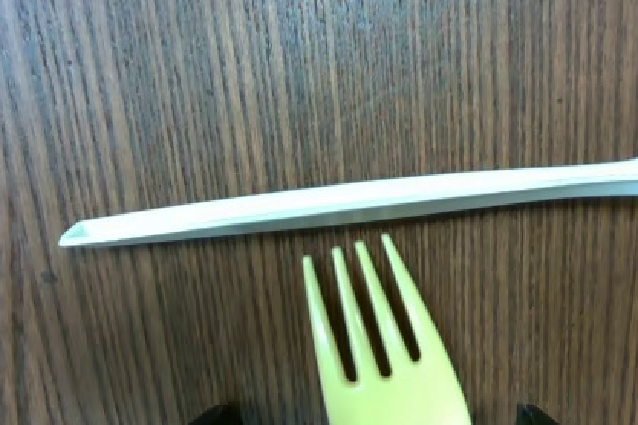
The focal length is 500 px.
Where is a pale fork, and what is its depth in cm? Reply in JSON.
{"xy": [397, 413], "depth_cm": 9.4}
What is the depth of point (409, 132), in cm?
9.5
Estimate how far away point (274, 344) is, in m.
0.097
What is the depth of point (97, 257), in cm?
8.9
